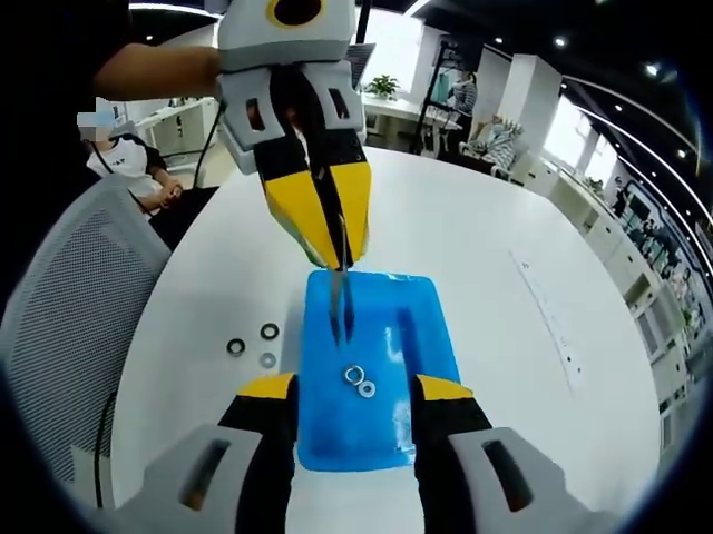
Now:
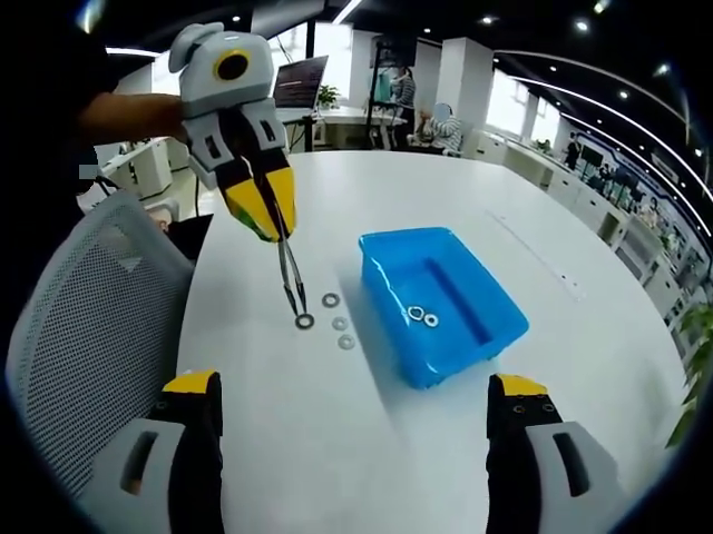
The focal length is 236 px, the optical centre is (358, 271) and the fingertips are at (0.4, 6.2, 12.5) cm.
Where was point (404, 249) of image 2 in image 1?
[378, 293]
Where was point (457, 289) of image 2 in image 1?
[419, 358]
